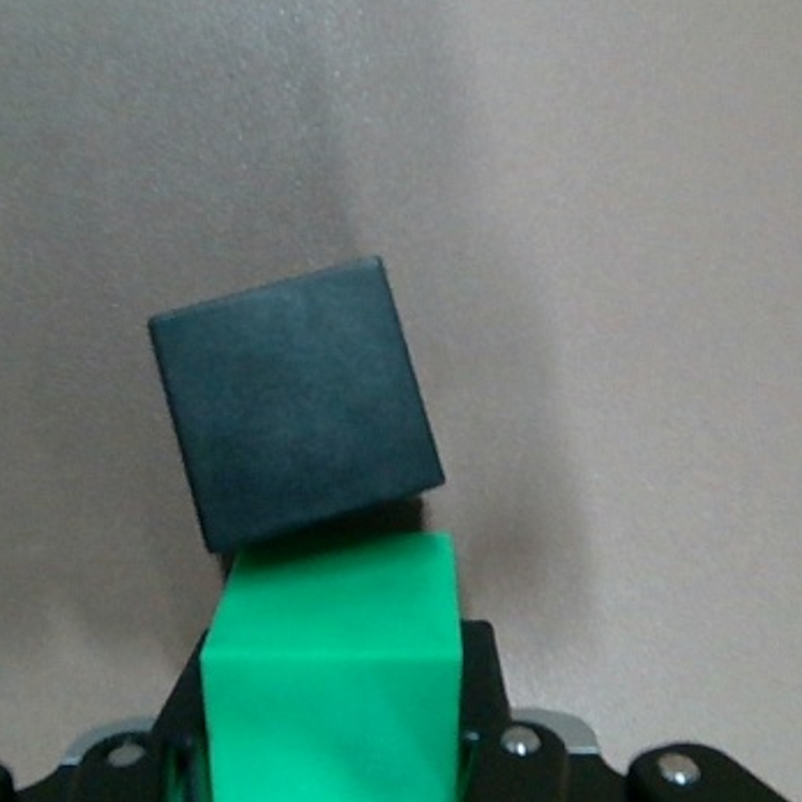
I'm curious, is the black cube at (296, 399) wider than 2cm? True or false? True.
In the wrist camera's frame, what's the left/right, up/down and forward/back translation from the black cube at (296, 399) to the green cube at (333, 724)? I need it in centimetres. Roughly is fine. 1 right, 4 down and 1 back
